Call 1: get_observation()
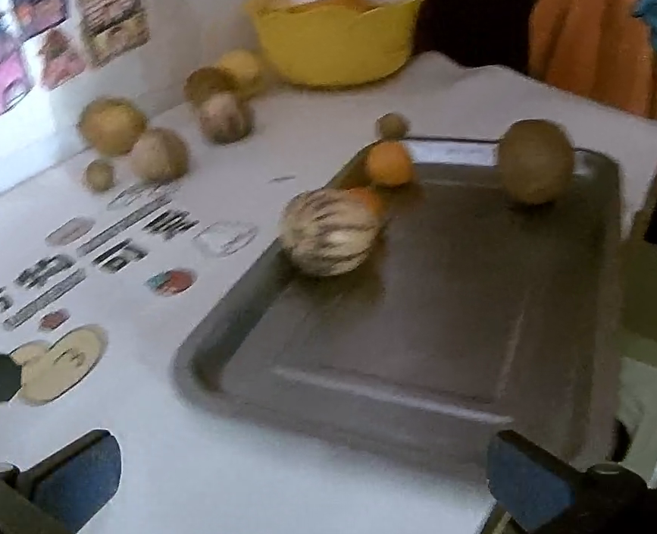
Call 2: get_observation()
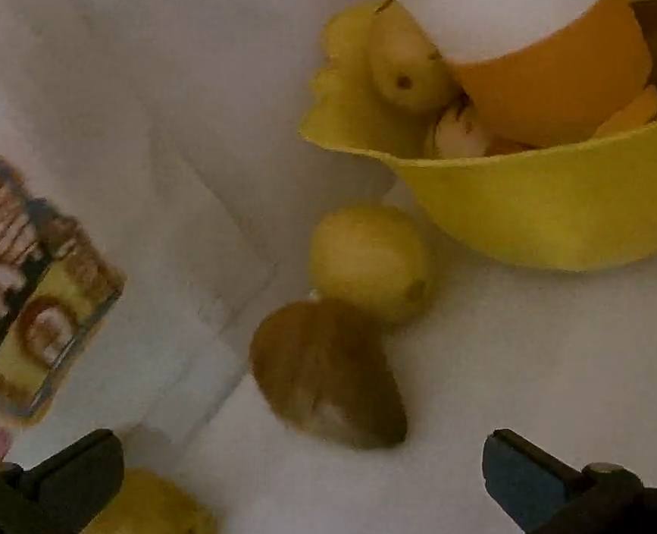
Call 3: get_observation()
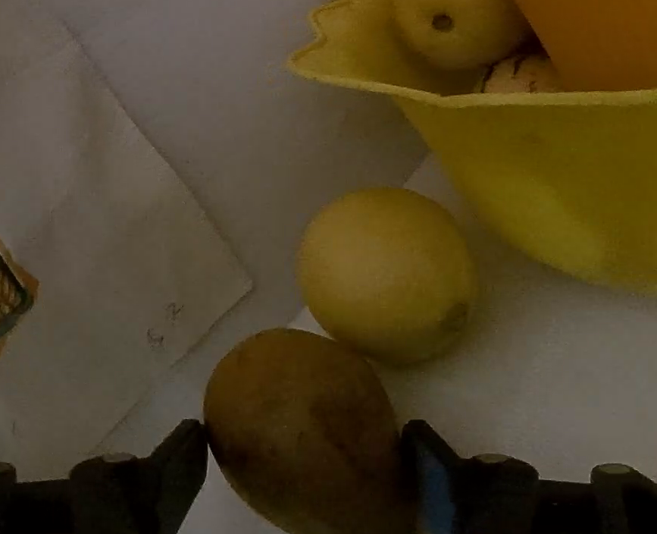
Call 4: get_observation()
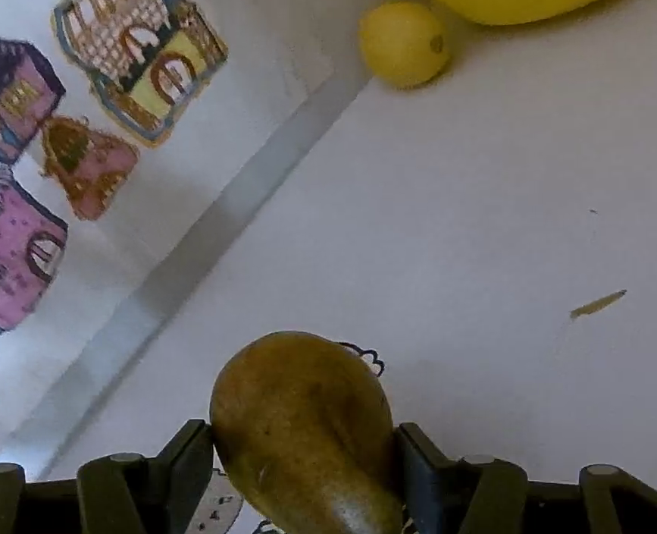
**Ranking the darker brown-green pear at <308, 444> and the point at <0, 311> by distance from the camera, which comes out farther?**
The point at <0, 311>

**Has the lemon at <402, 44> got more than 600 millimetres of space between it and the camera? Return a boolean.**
False

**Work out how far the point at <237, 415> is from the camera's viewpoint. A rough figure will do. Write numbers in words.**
One hundred twenty-eight millimetres

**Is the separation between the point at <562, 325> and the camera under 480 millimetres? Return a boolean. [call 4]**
True

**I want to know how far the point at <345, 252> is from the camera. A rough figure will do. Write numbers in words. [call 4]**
Two hundred ninety-seven millimetres

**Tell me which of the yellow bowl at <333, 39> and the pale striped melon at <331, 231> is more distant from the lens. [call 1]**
The yellow bowl

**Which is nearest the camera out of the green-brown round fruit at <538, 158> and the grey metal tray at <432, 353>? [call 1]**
The grey metal tray

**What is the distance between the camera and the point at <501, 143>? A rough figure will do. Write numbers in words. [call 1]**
Three hundred sixty-eight millimetres

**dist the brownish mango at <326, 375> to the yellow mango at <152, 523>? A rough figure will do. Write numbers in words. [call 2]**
One hundred seven millimetres

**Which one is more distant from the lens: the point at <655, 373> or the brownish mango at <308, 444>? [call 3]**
The point at <655, 373>

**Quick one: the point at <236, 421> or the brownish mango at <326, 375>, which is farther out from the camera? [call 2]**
The point at <236, 421>

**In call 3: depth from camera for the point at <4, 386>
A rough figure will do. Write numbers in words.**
One hundred seventy-four millimetres

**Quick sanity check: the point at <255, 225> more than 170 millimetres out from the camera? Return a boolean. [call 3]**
True

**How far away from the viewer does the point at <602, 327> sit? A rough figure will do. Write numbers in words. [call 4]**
One hundred eighty-four millimetres

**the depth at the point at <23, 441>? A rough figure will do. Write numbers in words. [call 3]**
One hundred eighty-one millimetres

